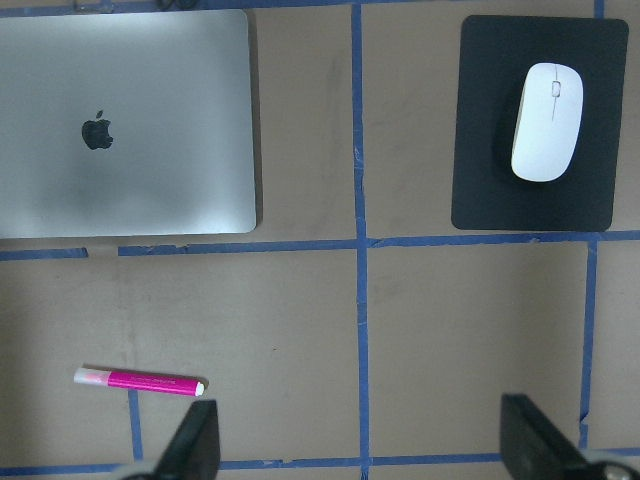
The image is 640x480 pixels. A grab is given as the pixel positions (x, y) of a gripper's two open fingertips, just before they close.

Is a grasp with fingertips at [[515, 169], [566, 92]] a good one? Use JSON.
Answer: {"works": false, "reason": "too_narrow"}

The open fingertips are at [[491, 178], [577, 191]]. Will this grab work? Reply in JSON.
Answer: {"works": false, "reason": "slips"}

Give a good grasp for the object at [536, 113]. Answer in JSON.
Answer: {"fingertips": [[502, 118], [581, 129]]}

